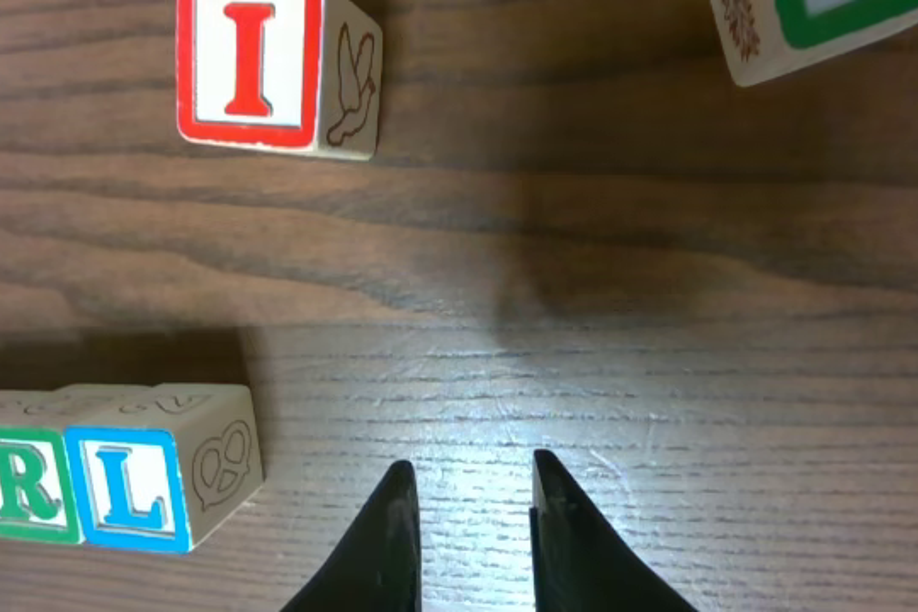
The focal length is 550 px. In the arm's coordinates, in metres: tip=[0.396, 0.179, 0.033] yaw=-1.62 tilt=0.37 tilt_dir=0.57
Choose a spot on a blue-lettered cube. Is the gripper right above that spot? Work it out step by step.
Blue-lettered cube: pixel (164, 449)
Where the gripper would land: (495, 424)
Error right in the image ≈ -0.069 m
Error up in the image ≈ -0.001 m
Image right, in the arm's axes = (cos(yaw), sin(yaw)) = (cos(-1.62), sin(-1.62)) = (-0.049, -0.999)
Image up, in the arm's axes = (-sin(yaw), cos(yaw)) = (0.999, -0.049)
Move = error right * image right + error up * image up = -0.069 * (-0.049, -0.999) + (-0.001) * (0.999, -0.049) = (0.002, 0.069) m
Target = tip + move = (0.396, 0.179) + (0.002, 0.069) = (0.398, 0.248) m
Distance to move = sqrt(0.002^2 + 0.069^2) = 0.069 m
Lined up (within 0.02 m)? 0.069 >= 0.02, so no
